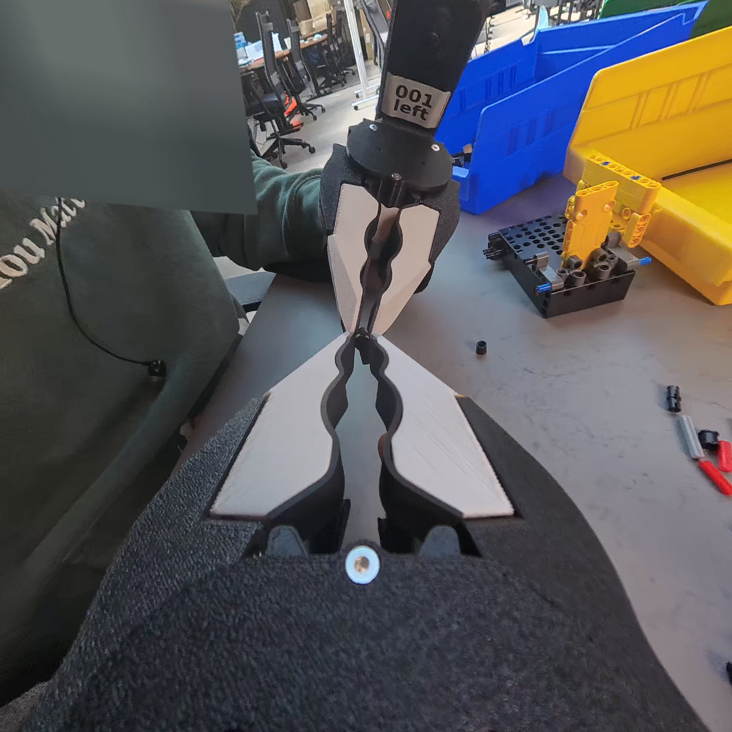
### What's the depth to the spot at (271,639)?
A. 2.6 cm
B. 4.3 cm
B

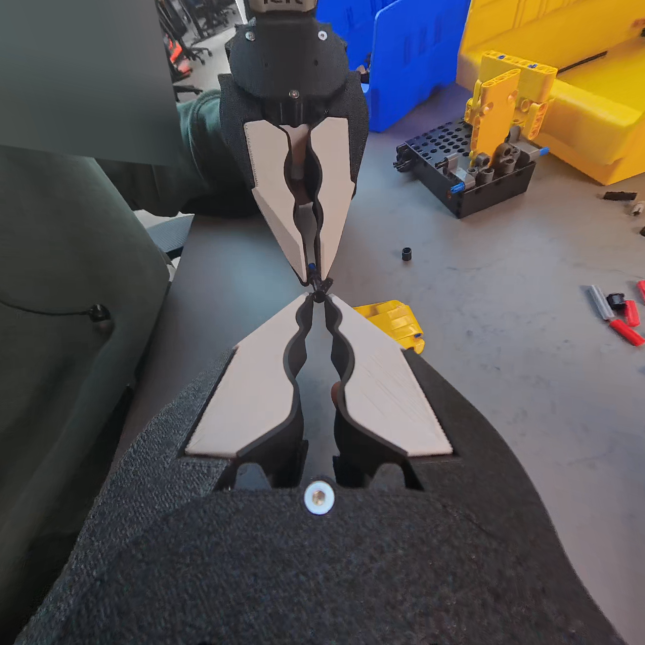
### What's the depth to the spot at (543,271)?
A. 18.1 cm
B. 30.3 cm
A

